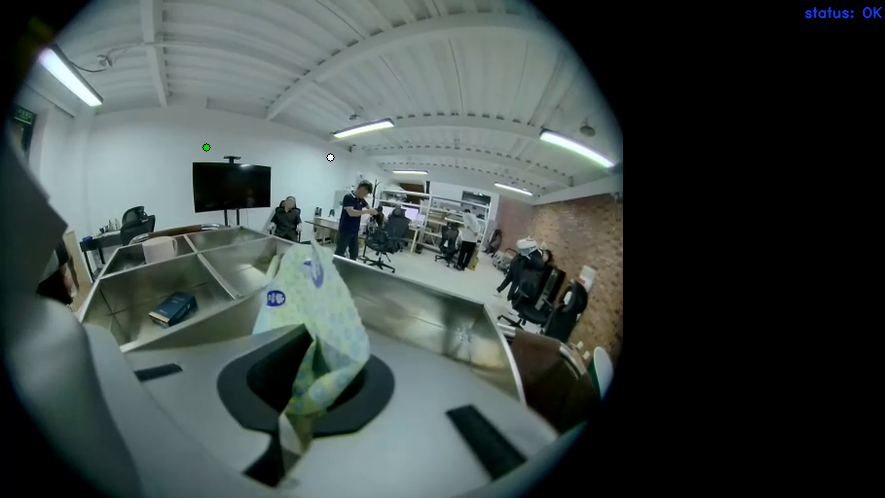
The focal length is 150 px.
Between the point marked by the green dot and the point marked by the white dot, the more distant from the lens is the point marked by the white dot.
